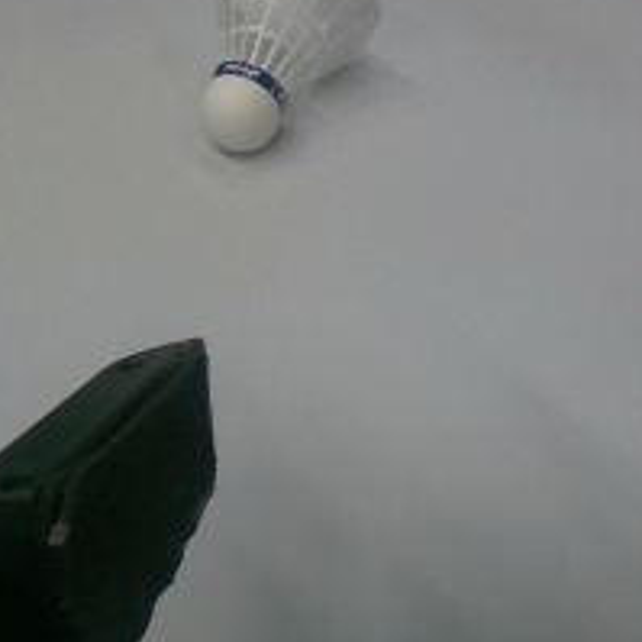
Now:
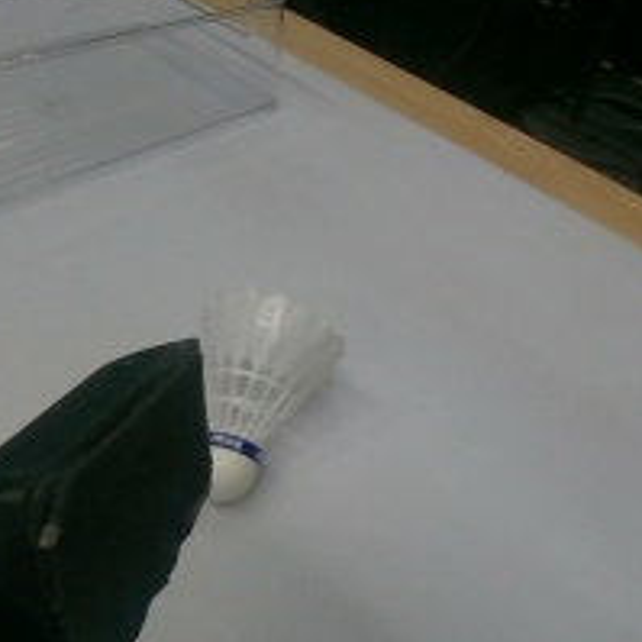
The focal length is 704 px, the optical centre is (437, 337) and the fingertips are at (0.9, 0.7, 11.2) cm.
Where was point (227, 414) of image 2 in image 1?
[242, 44]
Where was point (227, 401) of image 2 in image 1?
[241, 31]
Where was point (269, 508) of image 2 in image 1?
[290, 165]
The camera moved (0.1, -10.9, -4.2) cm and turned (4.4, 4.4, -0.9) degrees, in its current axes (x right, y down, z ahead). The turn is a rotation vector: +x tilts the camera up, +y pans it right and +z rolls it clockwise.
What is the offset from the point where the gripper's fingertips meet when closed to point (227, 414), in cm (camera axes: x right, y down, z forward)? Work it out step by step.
Match in image 1: (242, 44)
Lens distortion: small
Corrected for the turn = (242, 44) rotated by (-4.4, -4.4, 0.9) degrees = (193, 96)
Disparity in y = 96 − 414 = -318 px
Pixels from centre = 96 − 337 = -241 px
Depth = (focal length × move down − pixels from centre × move ahead) / disparity = (704 × (-10.9) − (-241) × (-4.2)) / (-318) = (-7673.6 − 1012.2) / (-318) = -8685.8 / (-318) = 27.3 cm
Right of the camera = (x − centre x) × depth / focal length = (227 − 437) × 27.3 / 704 = -8.1 cm
Down from the camera = (y − centre y) × depth / focal length = (414 − 337) × 27.3 / 704 = 3.0 cm
From the fingertips = (right, down, depth) − fingertips = (-8.1, 3.0, 27.3) − (0.9, 0.7, 11.2) = (-9.0, 2.3, 16.1) cm
Between the fingers? no
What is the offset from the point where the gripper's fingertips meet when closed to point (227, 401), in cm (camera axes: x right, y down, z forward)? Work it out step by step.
Match in image 1: (241, 31)
Lens distortion: small
Corrected for the turn = (241, 31) rotated by (-4.4, -4.4, 0.9) degrees = (193, 83)
Disparity in y = 83 − 401 = -318 px
Pixels from centre = 83 − 337 = -254 px
Depth = (focal length × move down − pixels from centre × move ahead) / disparity = (704 × (-10.9) − (-254) × (-4.2)) / (-318) = (-7673.6 − 1066.8) / (-318) = -8740.4 / (-318) = 27.5 cm
Right of the camera = (x − centre x) × depth / focal length = (227 − 437) × 27.5 / 704 = -8.2 cm
Down from the camera = (y − centre y) × depth / focal length = (401 − 337) × 27.5 / 704 = 2.5 cm
From the fingertips = (right, down, depth) − fingertips = (-8.2, 2.5, 27.5) − (0.9, 0.7, 11.2) = (-9.1, 1.8, 16.3) cm
Between the fingers? no
